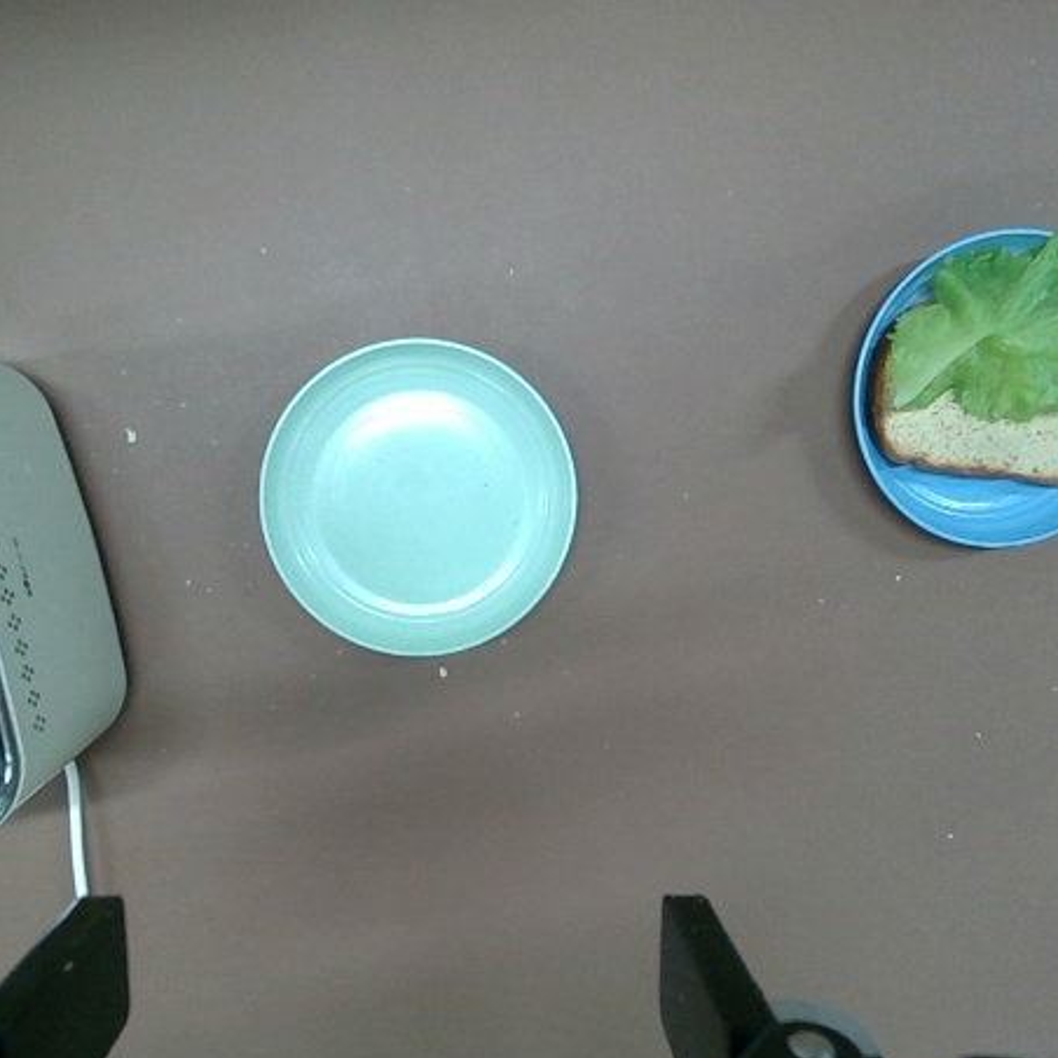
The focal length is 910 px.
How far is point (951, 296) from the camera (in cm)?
54.7
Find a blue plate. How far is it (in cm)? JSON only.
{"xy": [965, 509], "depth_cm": 58.9}
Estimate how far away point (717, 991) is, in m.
0.12
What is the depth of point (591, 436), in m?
0.59
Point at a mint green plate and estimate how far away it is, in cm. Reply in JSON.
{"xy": [417, 481], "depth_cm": 58.2}
